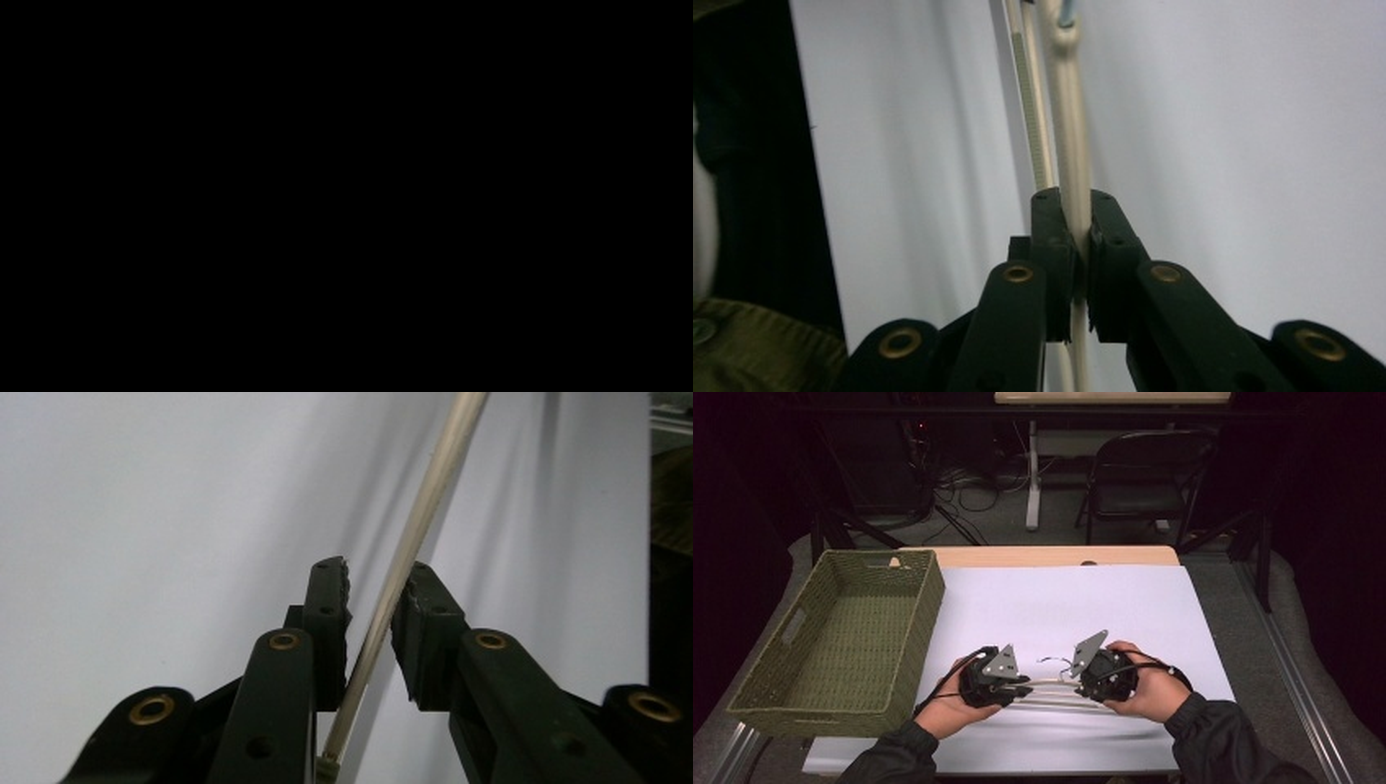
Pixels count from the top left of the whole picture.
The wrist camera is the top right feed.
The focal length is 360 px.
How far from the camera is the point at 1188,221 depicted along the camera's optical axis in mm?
208

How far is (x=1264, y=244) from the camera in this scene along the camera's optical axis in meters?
0.211

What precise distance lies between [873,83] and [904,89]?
18 mm

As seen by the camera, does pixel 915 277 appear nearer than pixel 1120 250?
No

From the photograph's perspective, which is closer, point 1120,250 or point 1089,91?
point 1120,250

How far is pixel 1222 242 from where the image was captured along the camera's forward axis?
0.208m

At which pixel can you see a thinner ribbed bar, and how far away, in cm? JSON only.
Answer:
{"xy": [1033, 123], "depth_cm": 20.3}

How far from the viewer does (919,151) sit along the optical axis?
0.649ft

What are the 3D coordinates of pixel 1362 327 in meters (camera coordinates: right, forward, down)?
(0.191, 0.209, 0.078)

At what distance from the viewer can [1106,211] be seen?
96 millimetres

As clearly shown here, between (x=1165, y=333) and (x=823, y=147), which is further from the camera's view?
(x=823, y=147)

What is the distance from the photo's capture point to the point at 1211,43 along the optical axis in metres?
0.230

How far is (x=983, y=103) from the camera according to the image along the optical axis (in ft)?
0.677

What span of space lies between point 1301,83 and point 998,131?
0.203m

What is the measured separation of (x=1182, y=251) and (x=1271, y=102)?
0.384ft

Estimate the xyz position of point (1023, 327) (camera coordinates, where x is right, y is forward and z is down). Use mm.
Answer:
(-3, 60, 22)

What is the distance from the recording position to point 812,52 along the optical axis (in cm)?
20.1

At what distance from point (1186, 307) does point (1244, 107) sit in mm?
206
